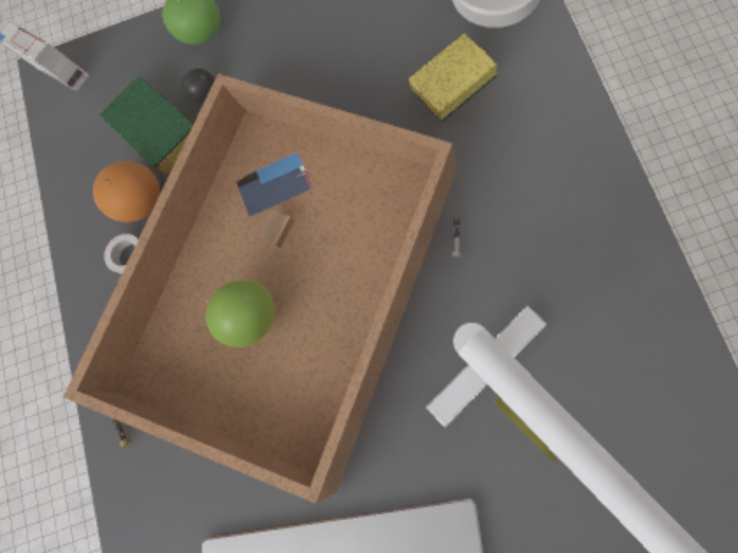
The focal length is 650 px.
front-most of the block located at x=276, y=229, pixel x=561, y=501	Pixel x=561, y=501
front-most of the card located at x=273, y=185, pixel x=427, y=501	Pixel x=427, y=501
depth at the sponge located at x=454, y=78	77.2 cm
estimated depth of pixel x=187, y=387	79.8 cm
